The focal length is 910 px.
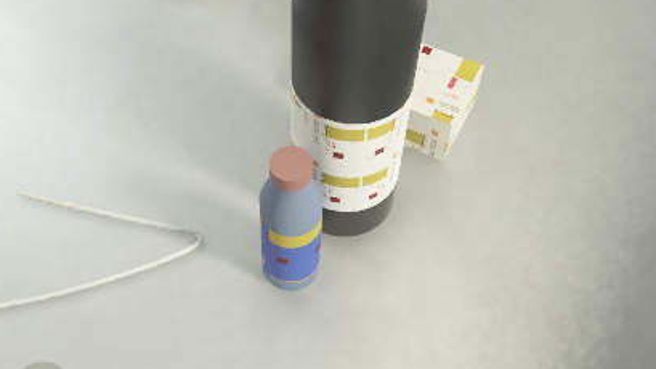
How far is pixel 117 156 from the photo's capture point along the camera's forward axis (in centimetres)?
80.0

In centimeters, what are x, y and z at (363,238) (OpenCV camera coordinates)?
(2.8, 4.4, 76.5)

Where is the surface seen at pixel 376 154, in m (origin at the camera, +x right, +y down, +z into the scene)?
(0.035, -0.022, 0.673)

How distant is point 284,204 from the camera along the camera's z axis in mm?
639

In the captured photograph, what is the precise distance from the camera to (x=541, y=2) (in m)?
0.919

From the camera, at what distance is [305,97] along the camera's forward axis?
63.4cm

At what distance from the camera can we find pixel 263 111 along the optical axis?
83.4 centimetres

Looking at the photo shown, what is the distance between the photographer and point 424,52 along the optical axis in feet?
2.650

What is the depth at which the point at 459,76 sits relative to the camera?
794 millimetres

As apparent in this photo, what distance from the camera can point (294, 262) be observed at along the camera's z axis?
69.6 cm

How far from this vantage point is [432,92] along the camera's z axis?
30.84 inches
